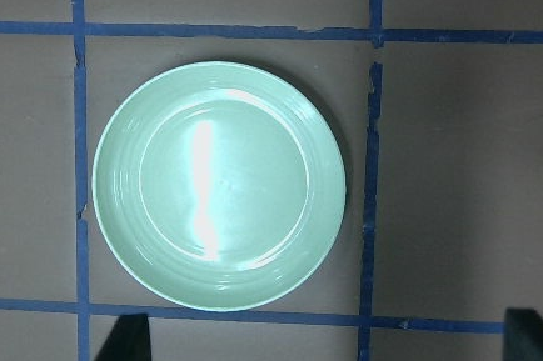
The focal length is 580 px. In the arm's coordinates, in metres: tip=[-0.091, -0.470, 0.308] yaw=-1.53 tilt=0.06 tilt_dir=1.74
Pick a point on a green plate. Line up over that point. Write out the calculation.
Green plate: pixel (219, 185)
Going straight down, the gripper lands at: (315, 145)
Gap right in the image ≈ -0.078 m
Gap up in the image ≈ -0.035 m
Image right, in the arm's axes = (cos(yaw), sin(yaw)) = (cos(-1.53), sin(-1.53)) = (0.041, -0.999)
Image up, in the arm's axes = (-sin(yaw), cos(yaw)) = (0.999, 0.041)
Move = gap right · image right + gap up · image up = -0.078 · (0.041, -0.999) + (-0.035) · (0.999, 0.041) = (-0.038, 0.076) m
Target = tip + move = (-0.091, -0.470) + (-0.038, 0.076) = (-0.129, -0.394) m
Distance to move = √((-0.038)² + 0.076²) = 0.085 m
Already lined up (within 0.02 m)? 0.085 ≥ 0.02, so no
